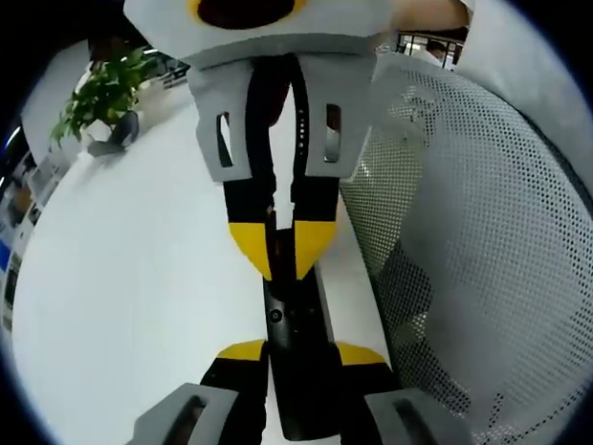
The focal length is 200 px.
Q: Tell me how far into the scene the slim black remote control @ (295,325) sits, measured from the camera. Tell me briefly.
A: About 4.6 inches.
Q: Which has more distance from the camera: pixel (135,286) or pixel (199,212)? Tell me briefly.
A: Pixel (199,212) is further.
Q: What is the distance between the camera and pixel (228,98)? Tell me briefly.
A: It's 3.1 inches away.
Q: distance from pixel (324,281) to the slim black remote control @ (295,325)? Tell me briefly.
A: About 1.9 inches apart.
